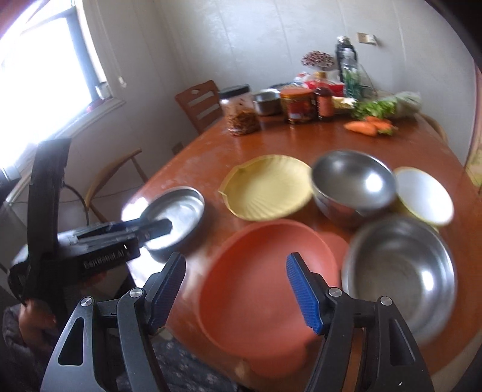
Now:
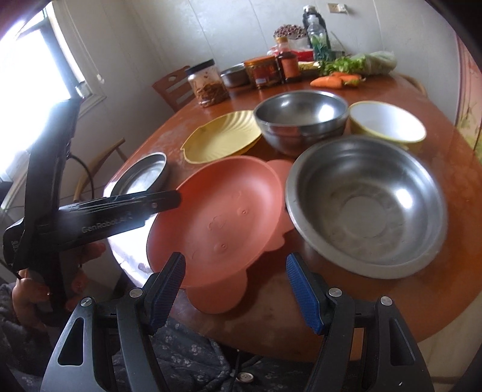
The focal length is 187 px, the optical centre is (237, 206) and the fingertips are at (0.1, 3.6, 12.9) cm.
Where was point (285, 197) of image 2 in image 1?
[340, 279]
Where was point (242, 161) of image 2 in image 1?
[295, 227]
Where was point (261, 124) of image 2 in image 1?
[317, 192]
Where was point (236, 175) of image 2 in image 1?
[287, 239]
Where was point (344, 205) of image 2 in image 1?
[379, 278]
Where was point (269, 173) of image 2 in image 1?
[322, 247]
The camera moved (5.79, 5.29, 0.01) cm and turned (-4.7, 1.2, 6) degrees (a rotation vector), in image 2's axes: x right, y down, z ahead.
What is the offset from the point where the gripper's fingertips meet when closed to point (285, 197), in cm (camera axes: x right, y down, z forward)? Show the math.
Match in image 1: (340, 279)
Lens distortion: too large to triangulate
Depth ≈ 14.2 cm
Right of the camera = (x − centre x) × depth / focal length = (285 − 237) × 14.2 / 187 = 3.6 cm
Down from the camera = (y − centre y) × depth / focal length = (197 − 206) × 14.2 / 187 = -0.7 cm
Offset = (right, down, depth) − fingertips = (3.6, -0.7, 14.2) − (0.1, 3.6, 12.9) = (3.5, -4.3, 1.3) cm
Would the fingertips close on that exact spot? no
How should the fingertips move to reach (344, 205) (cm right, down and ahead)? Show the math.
Match in image 1: (379, 278)
Lens distortion: too large to triangulate
Depth ≈ 16.0 cm
Right of the camera ≈ 10.4 cm
Down from the camera ≈ 0.0 cm
Offset = (right, down, depth) − fingertips = (10.4, 0.0, 16.0) − (0.1, 3.6, 12.9) = (10.3, -3.6, 3.1) cm
Would the fingertips close on that exact spot? no
